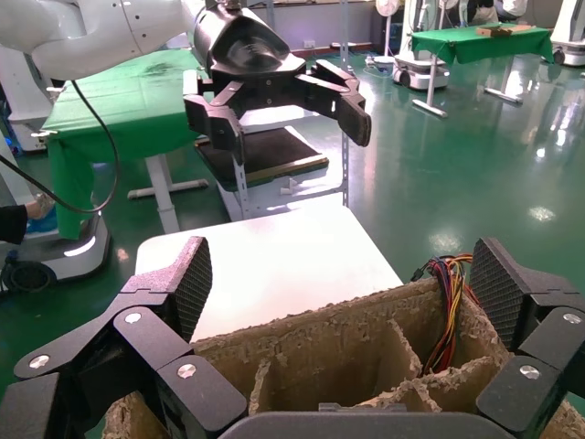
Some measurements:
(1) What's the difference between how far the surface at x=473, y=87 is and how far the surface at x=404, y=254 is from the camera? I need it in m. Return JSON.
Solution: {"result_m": 2.52}
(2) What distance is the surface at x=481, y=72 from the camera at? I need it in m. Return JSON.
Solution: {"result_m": 5.09}
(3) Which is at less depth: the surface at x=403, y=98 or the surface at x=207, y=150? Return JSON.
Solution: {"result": "surface at x=207, y=150"}
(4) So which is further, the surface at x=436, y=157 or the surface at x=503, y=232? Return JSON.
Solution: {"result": "surface at x=436, y=157"}
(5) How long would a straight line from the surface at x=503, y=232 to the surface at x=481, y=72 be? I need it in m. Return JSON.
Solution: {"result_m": 3.81}
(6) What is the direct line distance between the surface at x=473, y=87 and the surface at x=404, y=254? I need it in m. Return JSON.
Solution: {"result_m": 3.42}
